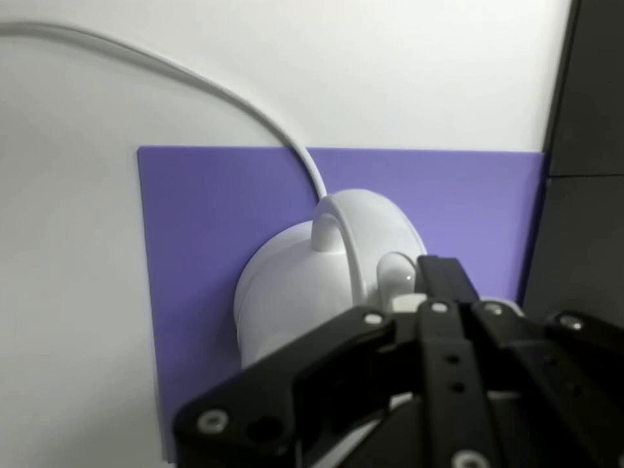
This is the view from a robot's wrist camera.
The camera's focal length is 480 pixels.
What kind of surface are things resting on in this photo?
They are on a plain white surface, partly covered by a flat purple rectangle.
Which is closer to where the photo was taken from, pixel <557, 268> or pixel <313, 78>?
pixel <313, 78>
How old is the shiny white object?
Can't tell from the photo.
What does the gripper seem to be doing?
Reaching for or manipulating a white appliance
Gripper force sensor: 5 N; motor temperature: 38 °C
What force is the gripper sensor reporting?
The gripper force sensor is reporting 5 N.
